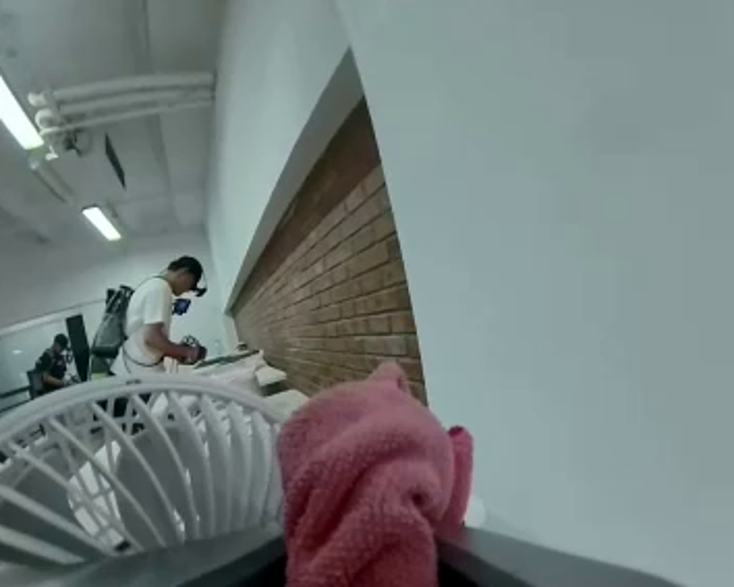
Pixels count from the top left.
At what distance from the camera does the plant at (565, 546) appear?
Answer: I don't see the plant anywhere in the frame.
Depth reading at the spot at pixel (247, 200)?
Answer: roughly 144.0 cm
So how far away from us is the spot at pixel (322, 162) in this picture?
Answer: roughly 97.7 cm
Give a pixel on a white wall, and its distance along the optical axis in centimeters.
Answer: (639, 239), 15.6 cm
ok so the bunched pink cloth at (370, 523) and the spot at pixel (152, 158), which one is further away from the camera in this shot
Answer: the spot at pixel (152, 158)
